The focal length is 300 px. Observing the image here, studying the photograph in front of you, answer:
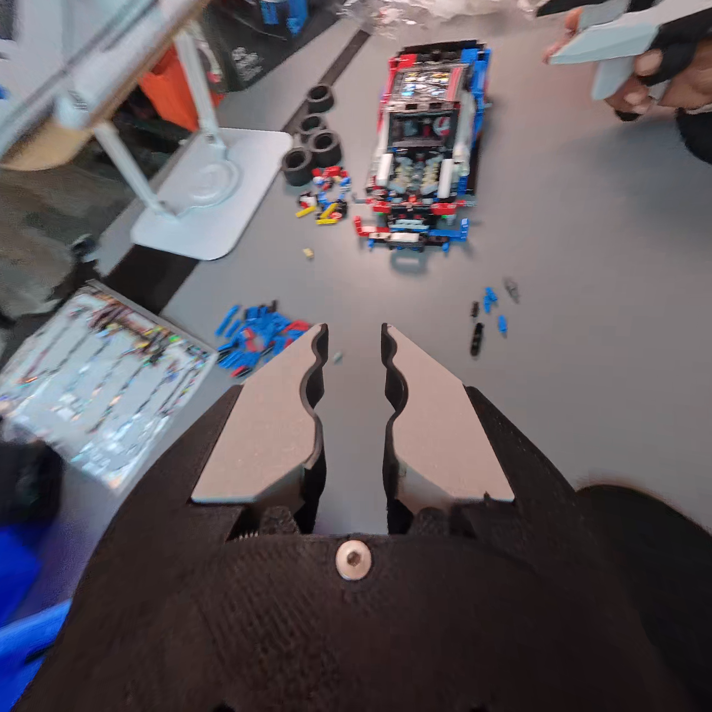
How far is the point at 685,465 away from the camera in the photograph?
0.711 ft

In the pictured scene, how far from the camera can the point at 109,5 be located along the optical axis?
231mm

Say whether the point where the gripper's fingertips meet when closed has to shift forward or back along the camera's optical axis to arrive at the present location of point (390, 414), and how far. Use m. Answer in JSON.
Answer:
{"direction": "forward", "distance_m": 0.115}

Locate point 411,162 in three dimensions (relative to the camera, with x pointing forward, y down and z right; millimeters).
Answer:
(325, -210, 61)

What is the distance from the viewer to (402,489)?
0.07 meters

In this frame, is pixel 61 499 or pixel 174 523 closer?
pixel 174 523

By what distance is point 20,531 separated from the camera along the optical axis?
0.948 ft

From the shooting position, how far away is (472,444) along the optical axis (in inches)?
2.98

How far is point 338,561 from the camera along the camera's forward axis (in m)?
0.05

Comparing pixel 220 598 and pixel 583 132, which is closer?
pixel 220 598

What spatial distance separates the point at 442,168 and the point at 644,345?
243mm

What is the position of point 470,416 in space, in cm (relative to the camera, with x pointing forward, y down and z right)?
(8.4, 1.7, 3.2)

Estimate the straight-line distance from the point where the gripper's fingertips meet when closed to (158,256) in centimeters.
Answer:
36.9

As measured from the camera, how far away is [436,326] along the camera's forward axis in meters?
0.29

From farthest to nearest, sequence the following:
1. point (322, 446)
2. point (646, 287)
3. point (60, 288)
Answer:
1. point (60, 288)
2. point (646, 287)
3. point (322, 446)

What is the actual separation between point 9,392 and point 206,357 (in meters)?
0.21

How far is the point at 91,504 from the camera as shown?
28.8cm

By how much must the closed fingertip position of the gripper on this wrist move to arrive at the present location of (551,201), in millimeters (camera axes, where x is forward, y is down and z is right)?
(162, -148, 206)

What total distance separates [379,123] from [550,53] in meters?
0.17

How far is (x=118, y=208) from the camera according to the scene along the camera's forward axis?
5.173 feet

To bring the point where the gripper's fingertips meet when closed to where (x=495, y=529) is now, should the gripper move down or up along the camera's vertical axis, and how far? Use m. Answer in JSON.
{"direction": "down", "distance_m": 0.048}

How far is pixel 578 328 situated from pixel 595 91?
21.2cm

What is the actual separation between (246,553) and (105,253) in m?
0.52

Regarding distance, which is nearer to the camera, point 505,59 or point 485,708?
point 485,708

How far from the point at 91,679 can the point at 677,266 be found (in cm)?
41.4

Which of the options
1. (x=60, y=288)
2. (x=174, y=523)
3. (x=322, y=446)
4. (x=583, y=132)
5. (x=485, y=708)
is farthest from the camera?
(x=60, y=288)

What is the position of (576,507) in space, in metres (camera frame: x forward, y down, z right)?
(0.062, 0.032, 0.046)
